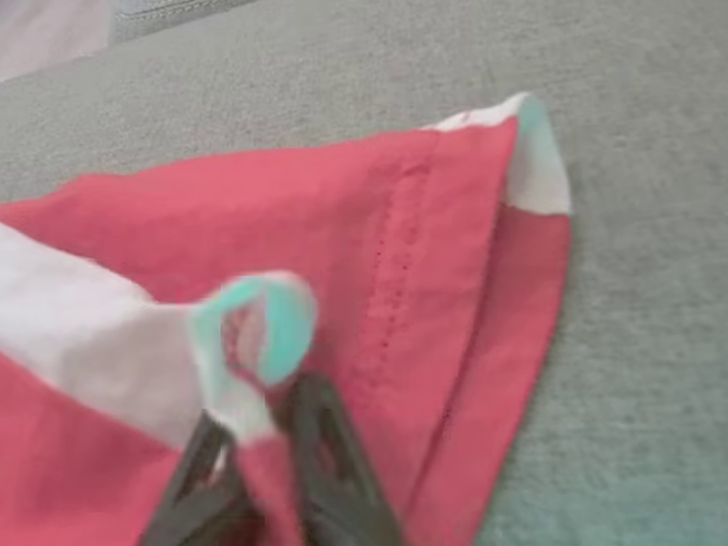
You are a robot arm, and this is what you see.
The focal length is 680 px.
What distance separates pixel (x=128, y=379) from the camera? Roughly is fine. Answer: Somewhere near 4 inches.
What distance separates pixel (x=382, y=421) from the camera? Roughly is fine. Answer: Somewhere near 4 inches.
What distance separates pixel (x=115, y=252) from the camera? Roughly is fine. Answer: Somewhere near 5 inches.
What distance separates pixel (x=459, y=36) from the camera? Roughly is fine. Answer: Somewhere near 8 inches.
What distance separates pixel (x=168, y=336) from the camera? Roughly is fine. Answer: Somewhere near 4 inches.
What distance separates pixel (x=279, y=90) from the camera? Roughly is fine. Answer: Somewhere near 8 inches.
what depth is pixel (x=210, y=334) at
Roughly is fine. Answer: I'd estimate 4 inches.
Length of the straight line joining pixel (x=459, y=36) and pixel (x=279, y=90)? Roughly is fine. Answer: approx 2 inches
